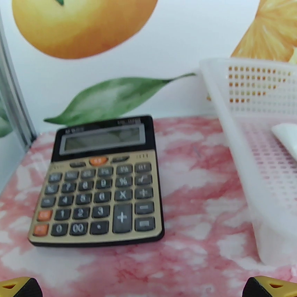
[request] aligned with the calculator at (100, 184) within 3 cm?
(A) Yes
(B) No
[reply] B
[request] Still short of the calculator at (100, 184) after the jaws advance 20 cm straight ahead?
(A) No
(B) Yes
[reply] A
